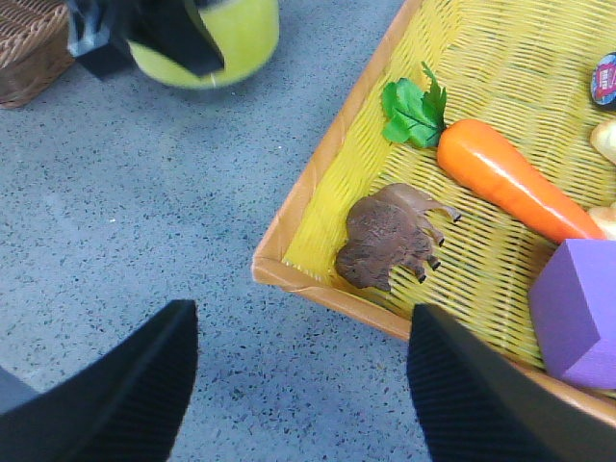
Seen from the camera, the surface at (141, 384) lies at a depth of 8.4 cm.
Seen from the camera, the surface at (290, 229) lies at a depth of 24.3 cm.
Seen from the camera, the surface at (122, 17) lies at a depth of 21.5 cm.
